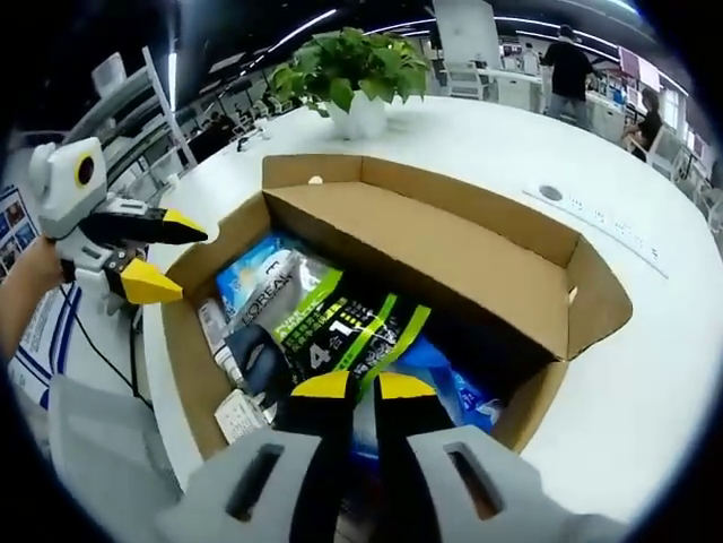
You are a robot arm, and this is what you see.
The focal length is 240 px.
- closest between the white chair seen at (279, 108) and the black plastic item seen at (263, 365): The black plastic item
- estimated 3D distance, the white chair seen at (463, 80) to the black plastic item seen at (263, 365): 339.4 cm
